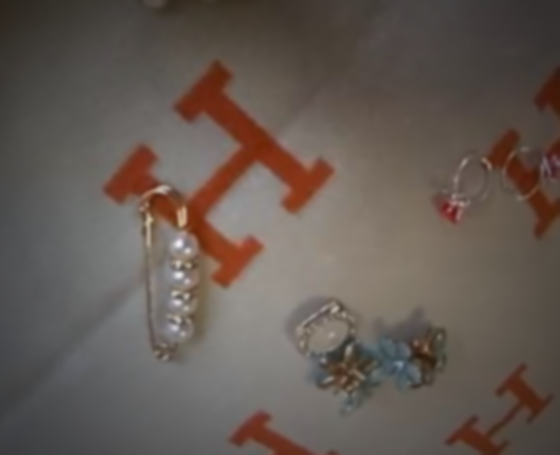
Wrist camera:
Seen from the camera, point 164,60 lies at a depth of 0.121 m.
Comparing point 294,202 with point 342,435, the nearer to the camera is point 294,202.
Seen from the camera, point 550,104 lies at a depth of 0.157 m.
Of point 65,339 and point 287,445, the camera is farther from point 287,445.
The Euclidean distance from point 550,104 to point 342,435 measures 0.135 m.
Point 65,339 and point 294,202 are 0.077 m apart.
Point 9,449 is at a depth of 0.155 m.
